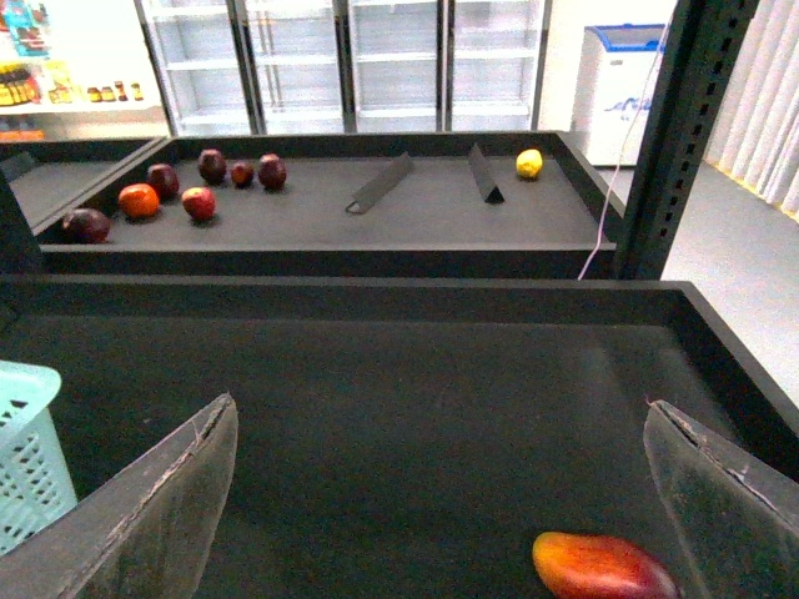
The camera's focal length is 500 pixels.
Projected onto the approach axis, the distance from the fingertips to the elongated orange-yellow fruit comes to 0.184 meters.
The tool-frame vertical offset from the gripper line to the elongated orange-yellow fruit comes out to 0.345 meters down.
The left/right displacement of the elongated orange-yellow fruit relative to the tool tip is 0.150 meters to the right.
